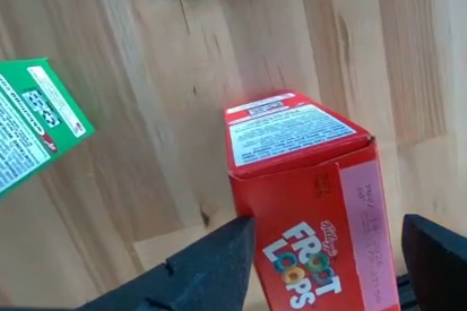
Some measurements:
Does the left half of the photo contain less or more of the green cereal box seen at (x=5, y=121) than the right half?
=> more
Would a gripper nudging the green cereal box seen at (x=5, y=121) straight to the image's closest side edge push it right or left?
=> left
